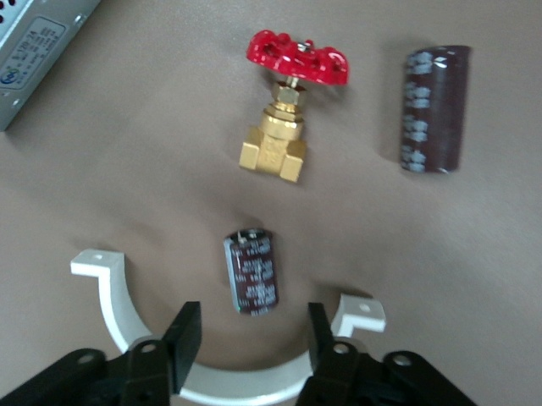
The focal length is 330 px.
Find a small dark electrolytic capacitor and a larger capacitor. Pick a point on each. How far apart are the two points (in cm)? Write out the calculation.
Small dark electrolytic capacitor: at (252, 272), depth ≈ 19.5 cm
Larger capacitor: at (434, 108), depth ≈ 16.5 cm
Offset in the image plane ≈ 12.9 cm
Depth offset = 19.5 - 16.5 = 3.0 cm
Distance = √(offset in the image plane² + depth offset²) = √(12.9² + 3.0²) = 13.2 cm
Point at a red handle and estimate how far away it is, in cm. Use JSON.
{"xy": [300, 61], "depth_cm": 14.7}
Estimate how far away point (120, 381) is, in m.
0.104
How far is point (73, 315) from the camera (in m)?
0.243
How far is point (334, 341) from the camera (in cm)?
12.1
